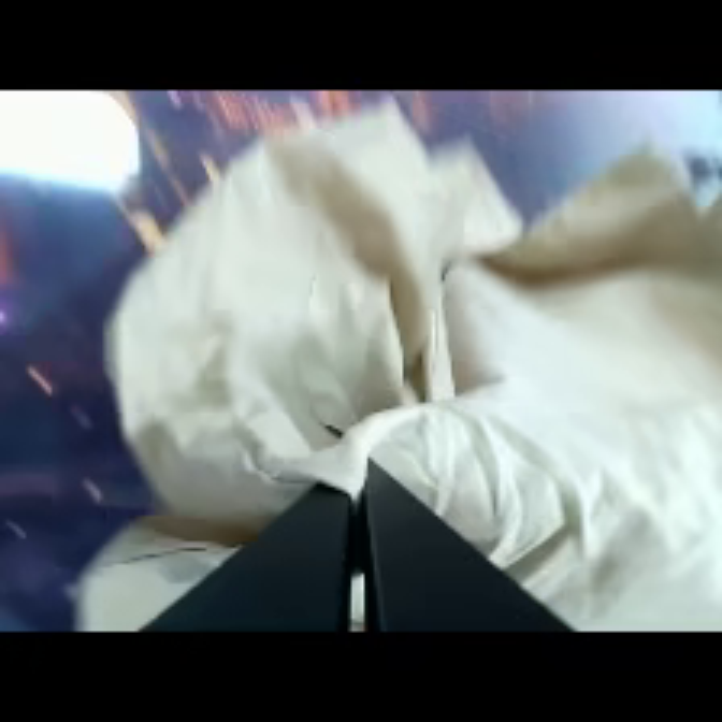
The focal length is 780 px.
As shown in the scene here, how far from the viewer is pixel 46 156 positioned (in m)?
0.312

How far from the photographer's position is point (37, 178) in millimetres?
308

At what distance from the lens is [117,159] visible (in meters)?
0.333

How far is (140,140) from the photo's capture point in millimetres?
341

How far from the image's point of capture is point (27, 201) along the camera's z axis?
1.000 ft

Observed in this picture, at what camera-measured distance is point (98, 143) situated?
1.076 ft

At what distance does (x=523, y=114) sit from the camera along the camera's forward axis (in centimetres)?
56.6

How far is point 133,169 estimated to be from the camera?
337 mm

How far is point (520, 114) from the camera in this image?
22.29 inches
